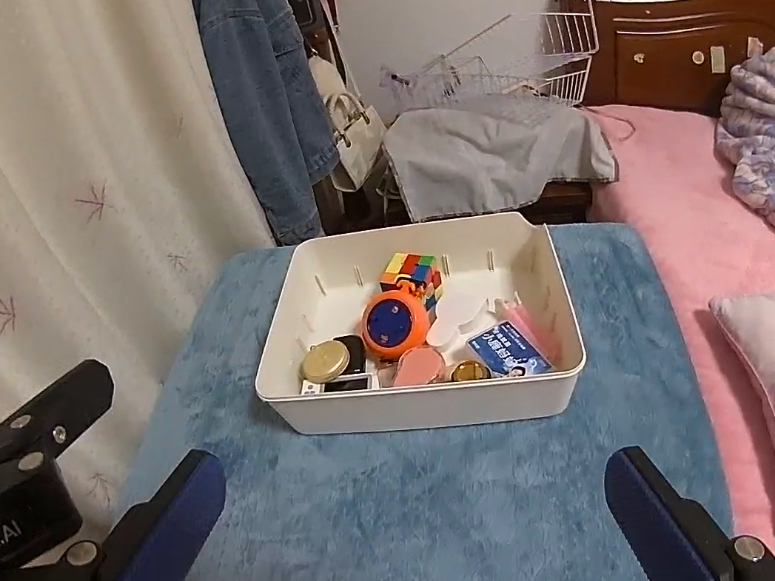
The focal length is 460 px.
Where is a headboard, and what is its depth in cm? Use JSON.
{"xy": [659, 35], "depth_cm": 95.7}
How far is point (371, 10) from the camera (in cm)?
108.8
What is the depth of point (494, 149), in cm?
99.8
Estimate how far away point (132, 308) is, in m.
0.546
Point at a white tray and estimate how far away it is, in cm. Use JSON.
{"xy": [494, 256], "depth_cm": 57.3}
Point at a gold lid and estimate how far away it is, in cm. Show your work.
Location: (326, 360)
Opposite edges: (301, 370), (350, 354)
Apparent size = √((350 - 301)² + (370 - 354)²) = 52 px
Actual size ≈ 5.7 cm
Distance from the camera = focal length × actual size / apparent size = 460 × 5.7 / 52 = 50.4 cm
